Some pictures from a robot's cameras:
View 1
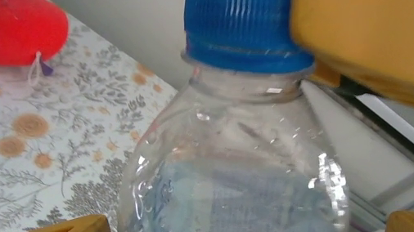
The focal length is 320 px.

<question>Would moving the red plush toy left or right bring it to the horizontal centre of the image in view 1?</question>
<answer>right</answer>
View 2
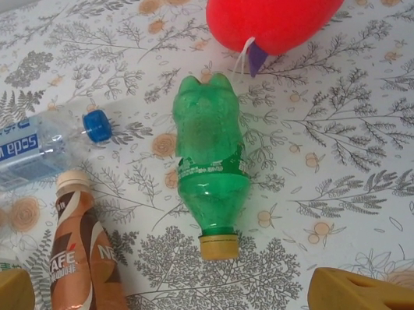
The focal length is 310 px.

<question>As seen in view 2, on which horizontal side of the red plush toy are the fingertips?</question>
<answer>left</answer>
